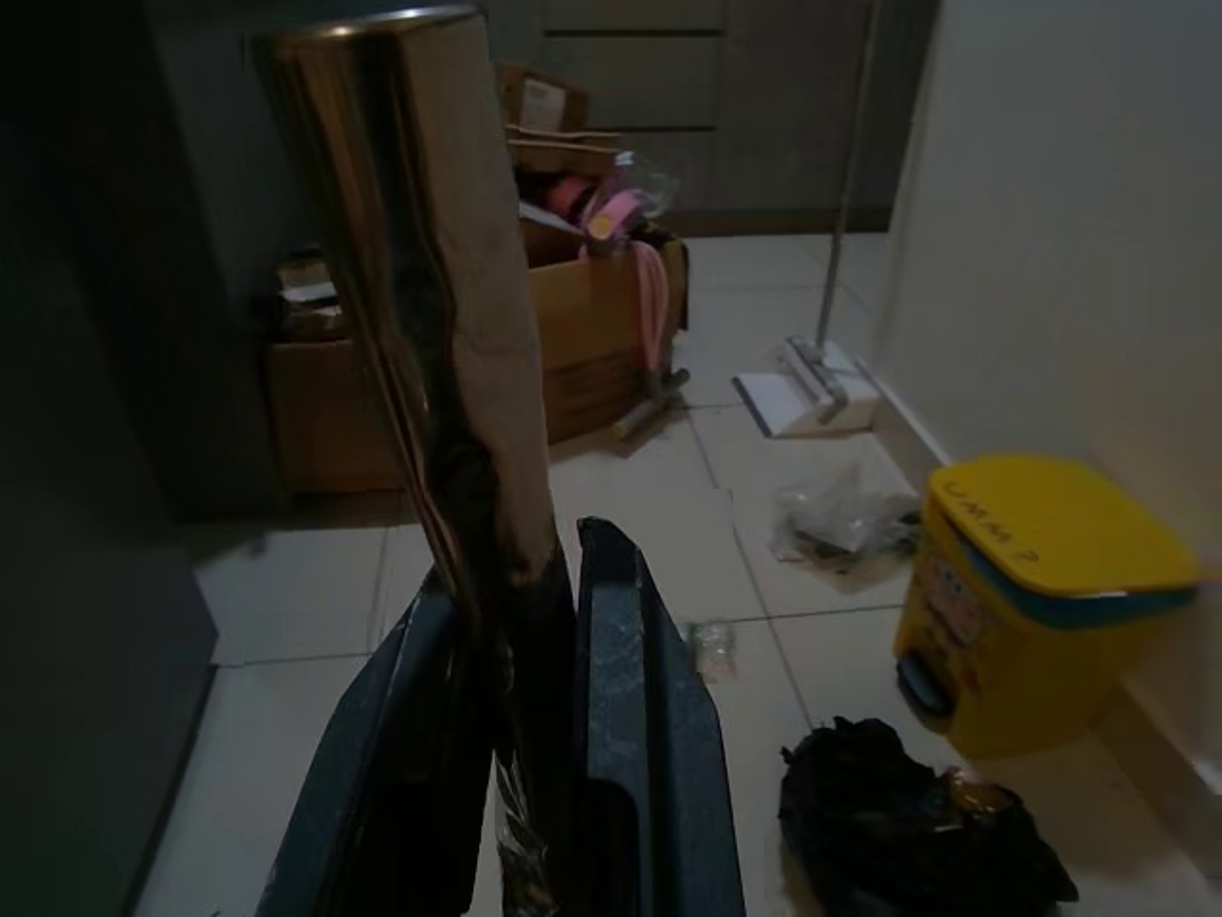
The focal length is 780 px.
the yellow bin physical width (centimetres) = 26.3
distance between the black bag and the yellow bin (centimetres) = 25.4
